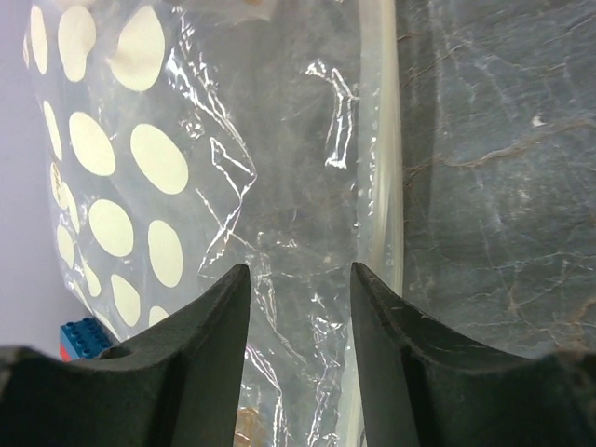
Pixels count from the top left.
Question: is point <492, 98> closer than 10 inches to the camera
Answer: Yes

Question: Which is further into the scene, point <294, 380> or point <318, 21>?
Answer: Point <294, 380>

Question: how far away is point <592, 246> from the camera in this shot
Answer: 4.8 inches

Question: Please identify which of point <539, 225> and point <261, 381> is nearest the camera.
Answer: Point <539, 225>

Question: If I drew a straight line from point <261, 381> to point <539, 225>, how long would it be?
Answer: 6.4 inches

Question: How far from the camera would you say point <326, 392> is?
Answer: 7.9 inches

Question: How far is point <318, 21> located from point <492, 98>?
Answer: 3.2 inches

